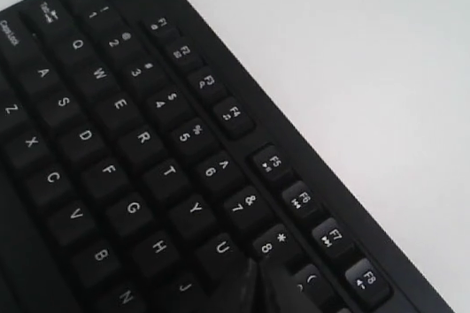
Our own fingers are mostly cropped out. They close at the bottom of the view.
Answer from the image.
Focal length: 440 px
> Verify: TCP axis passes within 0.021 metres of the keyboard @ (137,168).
no
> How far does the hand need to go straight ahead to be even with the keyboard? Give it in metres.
0.065 metres
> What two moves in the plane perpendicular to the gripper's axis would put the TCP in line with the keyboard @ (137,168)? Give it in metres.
left by 0.046 metres, up by 0.021 metres
